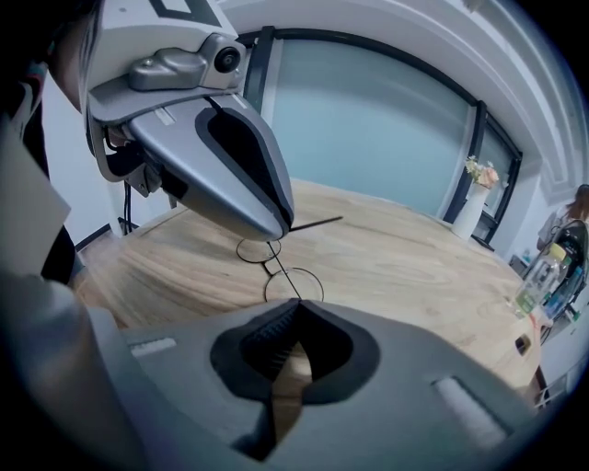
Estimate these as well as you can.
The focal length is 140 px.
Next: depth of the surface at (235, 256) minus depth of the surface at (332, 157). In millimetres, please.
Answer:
-724 mm
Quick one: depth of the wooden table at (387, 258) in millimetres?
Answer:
203 mm
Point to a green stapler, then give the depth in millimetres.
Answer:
Not in this picture
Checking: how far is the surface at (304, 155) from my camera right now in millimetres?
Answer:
909 mm
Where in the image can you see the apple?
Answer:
Apple not found
